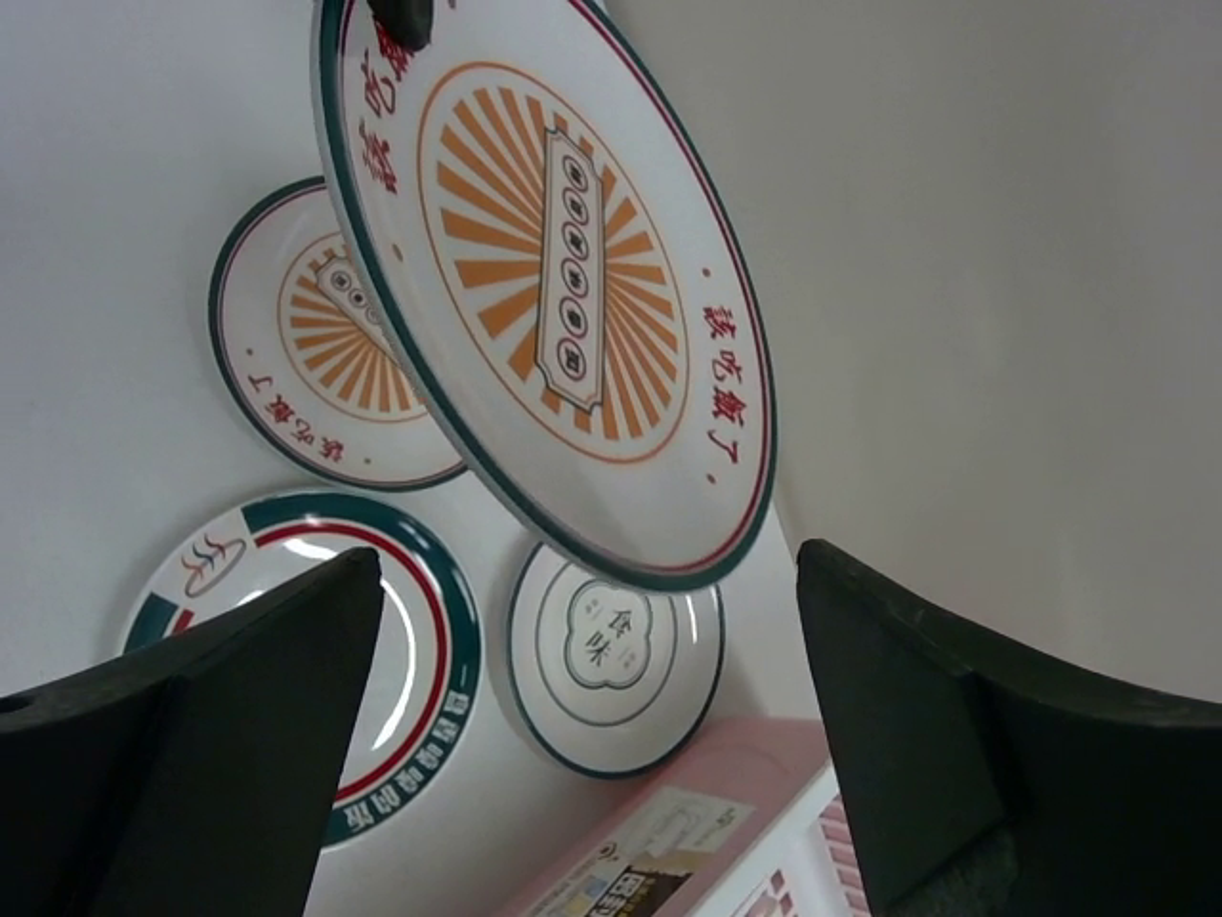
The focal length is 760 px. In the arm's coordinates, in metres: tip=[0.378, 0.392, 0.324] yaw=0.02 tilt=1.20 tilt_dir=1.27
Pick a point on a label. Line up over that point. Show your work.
Label: pixel (669, 839)
Spot straight below the gripper: (569, 563)
Gap right in the image: about 0.215 m
Gap up in the image: about -0.129 m
Image right, in the arm's axes = (cos(yaw), sin(yaw)) = (cos(0.02), sin(0.02)) = (1.000, 0.020)
Image up, in the arm's axes = (-sin(yaw), cos(yaw)) = (-0.020, 1.000)
Move = gap right * image right + gap up * image up = 0.215 * (1.000, 0.020) + (-0.129) * (-0.020, 1.000) = (0.218, -0.125) m
Target = tip + move = (0.378, 0.392) + (0.218, -0.125) = (0.596, 0.267) m
Length of the move = sqrt(0.218^2 + (-0.125)^2) = 0.251 m
Already lined up (within 0.02 m)? 0.251 >= 0.02, so no
